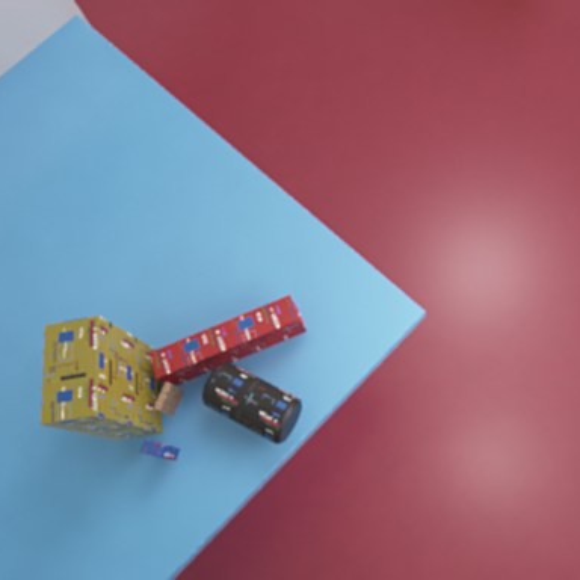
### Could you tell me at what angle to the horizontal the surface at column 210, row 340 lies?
0°

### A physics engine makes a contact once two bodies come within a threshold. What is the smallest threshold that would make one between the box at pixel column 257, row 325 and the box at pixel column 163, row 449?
8.0 cm

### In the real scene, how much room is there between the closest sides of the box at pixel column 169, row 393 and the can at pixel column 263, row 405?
4.7 cm

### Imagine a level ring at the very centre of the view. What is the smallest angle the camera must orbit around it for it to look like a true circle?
23°

